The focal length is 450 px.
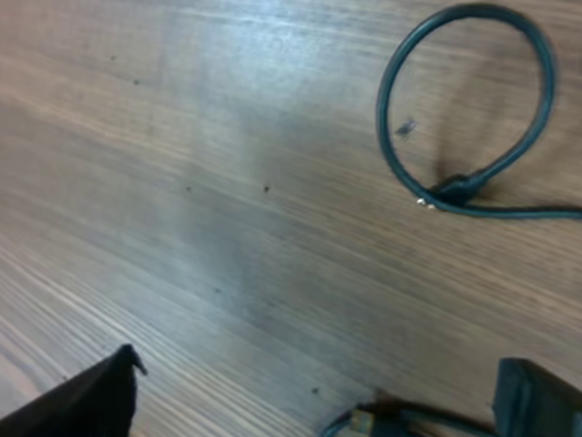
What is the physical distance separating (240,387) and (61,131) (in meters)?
0.245

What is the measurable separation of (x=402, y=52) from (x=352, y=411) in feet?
0.655

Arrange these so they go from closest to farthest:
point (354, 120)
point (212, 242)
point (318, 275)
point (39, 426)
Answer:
point (39, 426)
point (354, 120)
point (318, 275)
point (212, 242)

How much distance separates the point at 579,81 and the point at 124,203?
0.301 meters

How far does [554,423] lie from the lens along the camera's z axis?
0.072 metres

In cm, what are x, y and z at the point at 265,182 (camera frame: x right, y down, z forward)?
(-1.5, -2.2, 28.0)

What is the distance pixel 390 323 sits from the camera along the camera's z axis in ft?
0.820

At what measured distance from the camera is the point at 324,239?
0.866ft

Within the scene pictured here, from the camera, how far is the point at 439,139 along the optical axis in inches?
8.80

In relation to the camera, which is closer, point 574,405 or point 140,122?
point 574,405

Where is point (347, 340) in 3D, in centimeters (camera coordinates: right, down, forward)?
(3.4, 7.2, 26.5)

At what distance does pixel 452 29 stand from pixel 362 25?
0.048m

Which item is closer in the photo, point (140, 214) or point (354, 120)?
point (354, 120)

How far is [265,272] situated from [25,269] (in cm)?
25.9

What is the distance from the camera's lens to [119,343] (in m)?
0.368

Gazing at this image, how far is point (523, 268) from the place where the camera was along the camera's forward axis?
0.211 m

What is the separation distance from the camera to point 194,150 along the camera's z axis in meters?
0.304

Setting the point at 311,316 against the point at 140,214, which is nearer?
the point at 311,316

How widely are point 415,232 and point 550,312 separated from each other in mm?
76

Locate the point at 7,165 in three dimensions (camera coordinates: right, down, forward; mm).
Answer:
(-250, -47, 413)

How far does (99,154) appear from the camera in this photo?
1.154 feet

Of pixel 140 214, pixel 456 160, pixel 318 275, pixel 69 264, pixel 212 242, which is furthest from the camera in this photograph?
pixel 69 264

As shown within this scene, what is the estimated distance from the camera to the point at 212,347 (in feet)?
1.048
